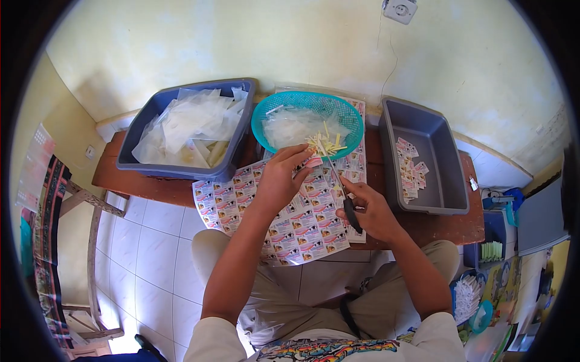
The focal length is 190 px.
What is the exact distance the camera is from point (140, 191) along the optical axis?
532 millimetres

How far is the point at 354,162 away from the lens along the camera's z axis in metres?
0.560

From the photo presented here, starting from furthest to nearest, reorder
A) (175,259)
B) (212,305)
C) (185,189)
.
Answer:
(175,259)
(185,189)
(212,305)

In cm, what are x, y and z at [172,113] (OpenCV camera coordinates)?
(-42.7, -26.6, 51.6)

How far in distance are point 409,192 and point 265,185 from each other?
18.33 inches

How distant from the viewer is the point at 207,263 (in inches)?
13.52

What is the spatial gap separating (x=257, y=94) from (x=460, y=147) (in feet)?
2.962

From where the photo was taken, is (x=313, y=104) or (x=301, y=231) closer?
(x=301, y=231)

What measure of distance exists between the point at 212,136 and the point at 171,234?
62.1 centimetres

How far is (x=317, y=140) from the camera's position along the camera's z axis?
535 mm

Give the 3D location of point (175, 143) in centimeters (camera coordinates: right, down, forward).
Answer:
(-33.4, -12.7, 43.9)

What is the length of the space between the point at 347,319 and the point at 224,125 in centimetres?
68.4

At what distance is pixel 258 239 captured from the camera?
0.316 metres

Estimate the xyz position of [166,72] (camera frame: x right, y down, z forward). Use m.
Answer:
(-0.488, -0.445, 0.482)

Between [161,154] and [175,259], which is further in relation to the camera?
[175,259]

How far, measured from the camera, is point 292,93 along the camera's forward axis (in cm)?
57.1

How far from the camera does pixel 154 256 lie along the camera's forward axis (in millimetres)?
715

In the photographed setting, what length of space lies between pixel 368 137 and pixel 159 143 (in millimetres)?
725

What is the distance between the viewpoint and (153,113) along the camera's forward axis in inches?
22.05

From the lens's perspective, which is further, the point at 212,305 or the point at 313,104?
the point at 313,104

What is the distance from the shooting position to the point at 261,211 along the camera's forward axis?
0.318 meters

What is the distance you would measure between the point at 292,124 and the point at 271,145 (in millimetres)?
92

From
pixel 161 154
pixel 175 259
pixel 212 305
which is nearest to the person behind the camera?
pixel 212 305
